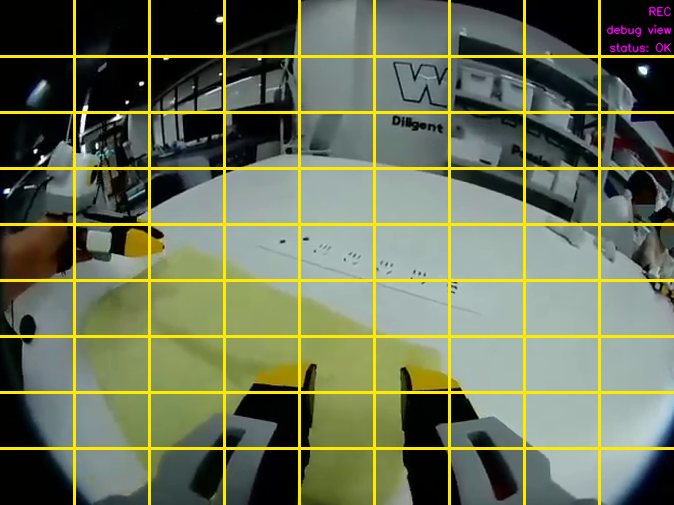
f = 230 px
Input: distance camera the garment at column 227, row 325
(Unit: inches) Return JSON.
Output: {"value_in": 7.1}
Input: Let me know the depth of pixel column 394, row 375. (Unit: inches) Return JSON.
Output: {"value_in": 5.9}
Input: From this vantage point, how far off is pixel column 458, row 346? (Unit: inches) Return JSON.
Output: {"value_in": 6.7}
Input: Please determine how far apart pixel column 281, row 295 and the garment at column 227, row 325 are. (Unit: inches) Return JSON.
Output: {"value_in": 2.4}
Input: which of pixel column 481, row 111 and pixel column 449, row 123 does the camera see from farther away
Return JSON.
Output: {"value": "pixel column 481, row 111"}
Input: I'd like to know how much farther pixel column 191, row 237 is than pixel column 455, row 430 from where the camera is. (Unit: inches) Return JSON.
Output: {"value_in": 11.0}
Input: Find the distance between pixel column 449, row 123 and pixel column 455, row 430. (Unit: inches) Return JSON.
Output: {"value_in": 72.0}
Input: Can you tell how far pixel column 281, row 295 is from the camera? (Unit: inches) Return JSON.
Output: {"value_in": 8.6}
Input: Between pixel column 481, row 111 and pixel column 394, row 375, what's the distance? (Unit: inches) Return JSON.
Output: {"value_in": 97.5}
